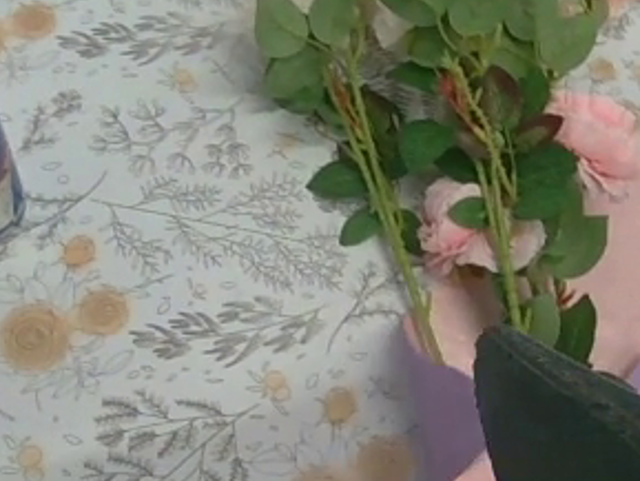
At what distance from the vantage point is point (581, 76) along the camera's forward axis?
60.0 centimetres

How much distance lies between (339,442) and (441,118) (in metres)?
0.195

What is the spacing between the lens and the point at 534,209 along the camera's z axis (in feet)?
1.595

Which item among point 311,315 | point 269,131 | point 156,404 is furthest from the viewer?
point 269,131

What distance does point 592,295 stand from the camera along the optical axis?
21.22 inches

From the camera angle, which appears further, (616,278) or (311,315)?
(616,278)

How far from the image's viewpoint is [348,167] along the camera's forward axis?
0.539 metres

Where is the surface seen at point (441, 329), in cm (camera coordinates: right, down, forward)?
(6.9, 5.1, 51.4)

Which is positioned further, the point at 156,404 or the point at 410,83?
the point at 410,83

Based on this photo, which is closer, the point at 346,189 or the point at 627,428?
the point at 627,428

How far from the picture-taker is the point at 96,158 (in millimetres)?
519

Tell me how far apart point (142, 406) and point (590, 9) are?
37.4 cm

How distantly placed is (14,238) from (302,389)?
0.616ft

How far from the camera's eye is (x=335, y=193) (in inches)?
21.01

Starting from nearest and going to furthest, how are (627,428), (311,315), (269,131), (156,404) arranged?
(627,428)
(156,404)
(311,315)
(269,131)

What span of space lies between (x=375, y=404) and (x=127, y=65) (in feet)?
0.856

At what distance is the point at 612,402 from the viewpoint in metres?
0.109

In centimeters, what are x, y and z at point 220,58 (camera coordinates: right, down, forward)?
(-6.5, -11.8, 56.0)

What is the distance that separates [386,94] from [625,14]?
193 millimetres

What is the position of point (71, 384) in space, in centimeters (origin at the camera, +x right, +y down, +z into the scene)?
(-13.6, 7.9, 46.7)

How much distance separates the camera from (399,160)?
0.534 m

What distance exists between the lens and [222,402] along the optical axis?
0.478m

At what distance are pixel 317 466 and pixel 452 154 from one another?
0.193 m
